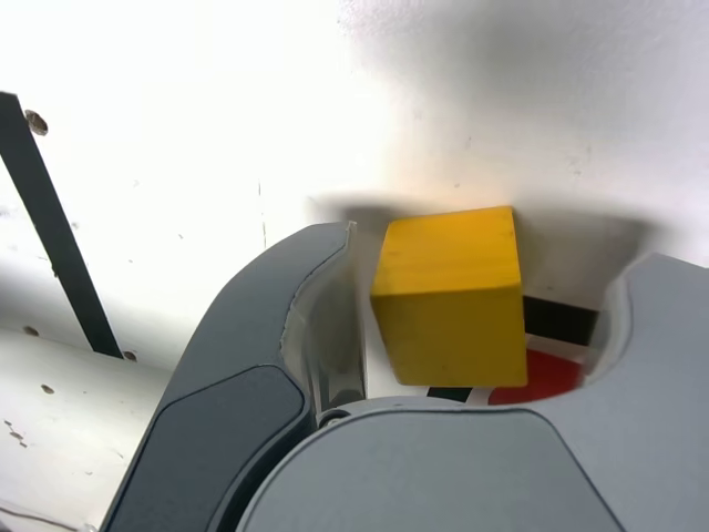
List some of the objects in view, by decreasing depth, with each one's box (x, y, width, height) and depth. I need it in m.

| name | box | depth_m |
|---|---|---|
| red object | [489, 350, 93, 55] | 0.168 |
| yellow cube | [371, 207, 156, 180] | 0.114 |

